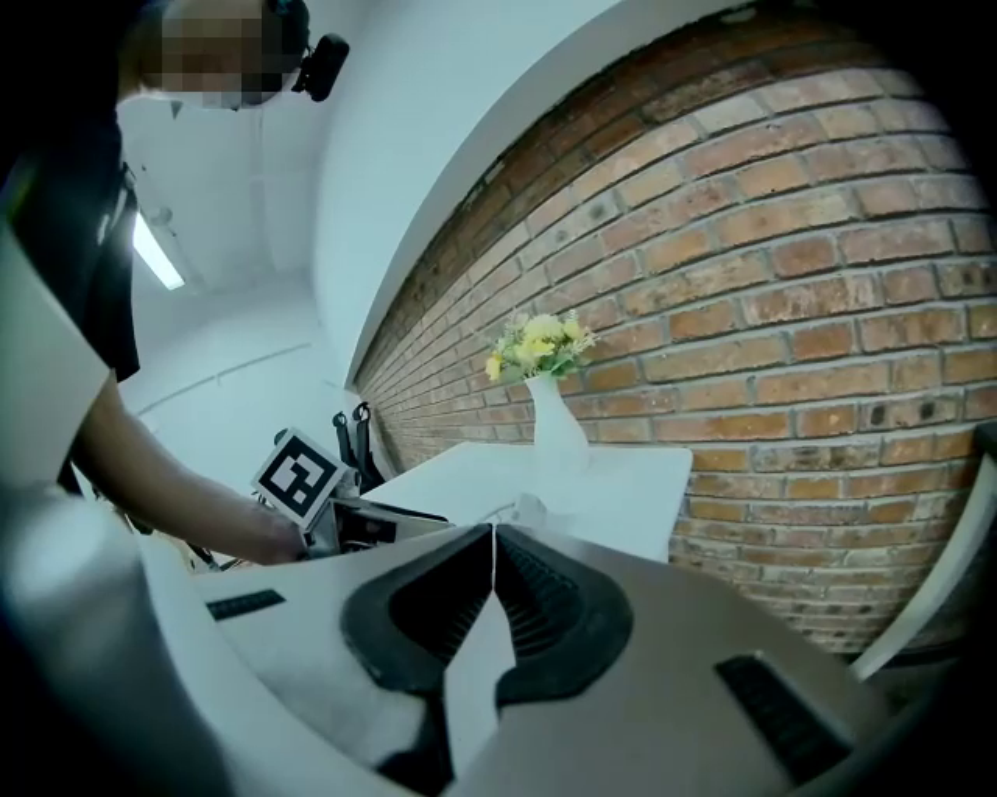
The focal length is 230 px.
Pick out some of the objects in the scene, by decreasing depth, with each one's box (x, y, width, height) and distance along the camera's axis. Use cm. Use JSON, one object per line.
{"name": "white vase", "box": [525, 374, 65, 105], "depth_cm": 40.5}
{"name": "yellow flower bouquet", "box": [486, 311, 111, 70], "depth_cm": 38.2}
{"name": "small white object", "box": [511, 493, 36, 36], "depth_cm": 29.1}

